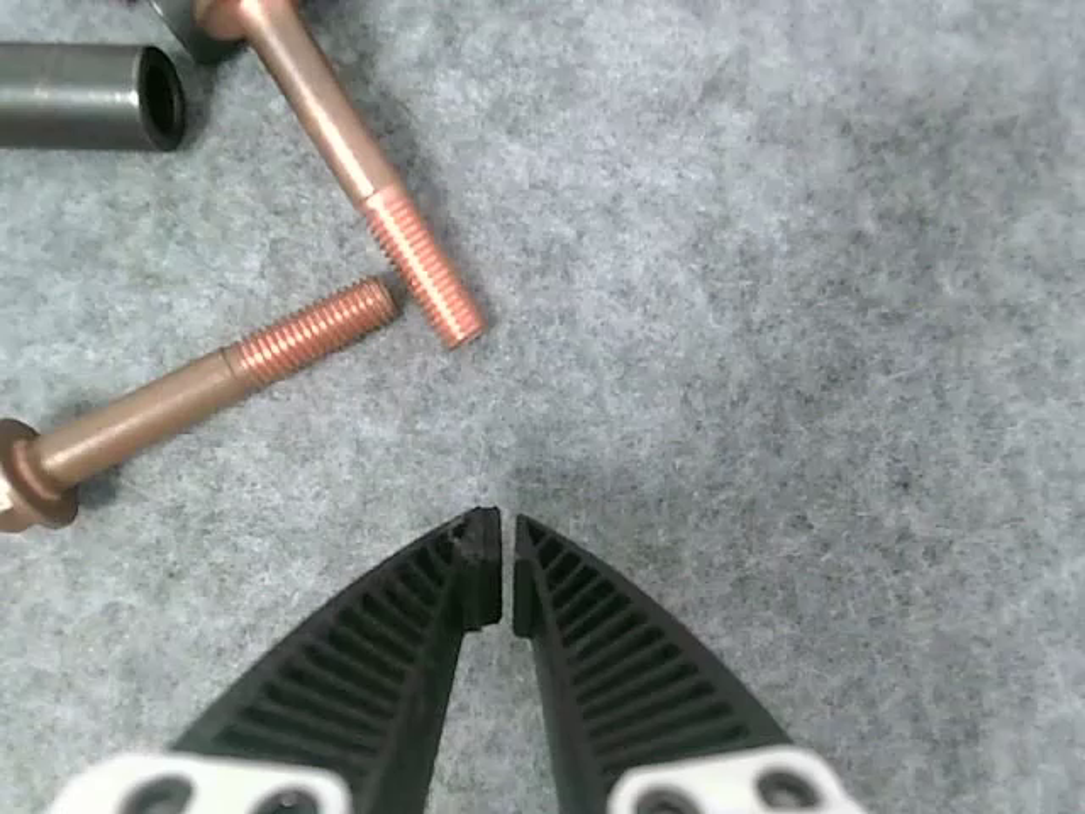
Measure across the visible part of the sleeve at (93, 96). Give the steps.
Real size: about 1.8 cm
Opposite edges: (92, 150), (94, 45)
Size in the image = sqrt((94 - 92)^2 + (150 - 45)^2) = 105 px
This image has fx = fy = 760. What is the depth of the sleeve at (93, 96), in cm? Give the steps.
Distance = focal length * real size / size in the image = 760 * 1.8 / 105 = 13.0 cm
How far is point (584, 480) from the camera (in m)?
0.140
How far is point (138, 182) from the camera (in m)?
0.144
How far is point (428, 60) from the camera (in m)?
0.147
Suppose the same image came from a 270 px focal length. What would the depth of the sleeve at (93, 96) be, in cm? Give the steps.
Distance = focal length * real size / size in the image = 270 * 1.8 / 105 = 4.6 cm
